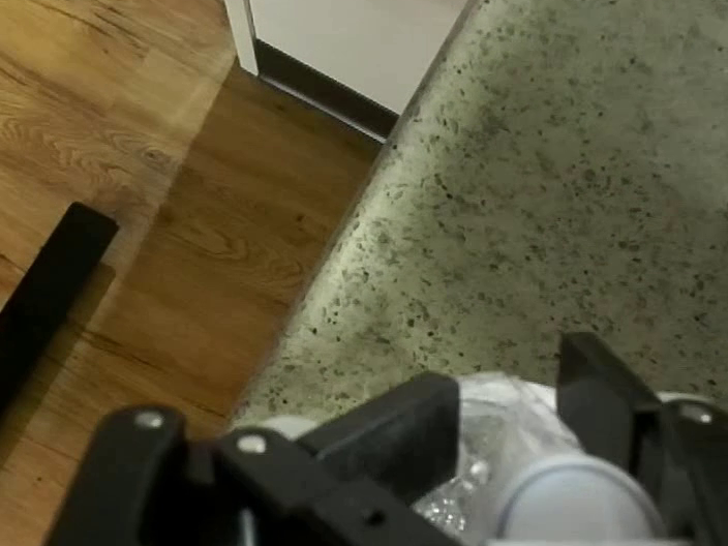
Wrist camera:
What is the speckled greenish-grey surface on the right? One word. countertop
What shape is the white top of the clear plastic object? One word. round
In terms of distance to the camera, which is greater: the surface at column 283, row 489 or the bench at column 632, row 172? The bench at column 632, row 172.
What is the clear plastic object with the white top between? the black gripper fingers
